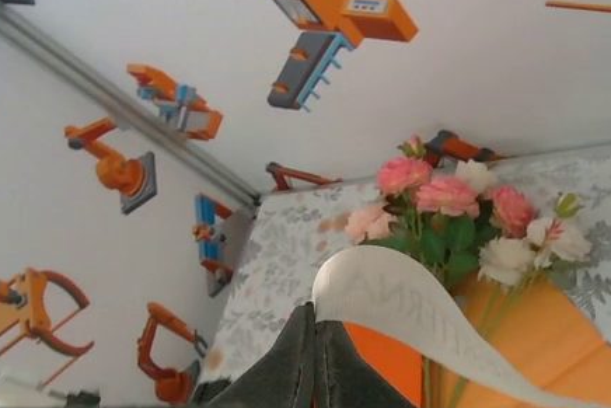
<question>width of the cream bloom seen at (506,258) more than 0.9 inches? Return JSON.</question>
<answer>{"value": true}</answer>
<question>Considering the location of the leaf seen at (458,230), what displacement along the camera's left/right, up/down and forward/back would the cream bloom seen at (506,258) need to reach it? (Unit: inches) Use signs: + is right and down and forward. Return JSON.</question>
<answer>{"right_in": -2.1, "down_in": -1.3, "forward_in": 0.4}</answer>
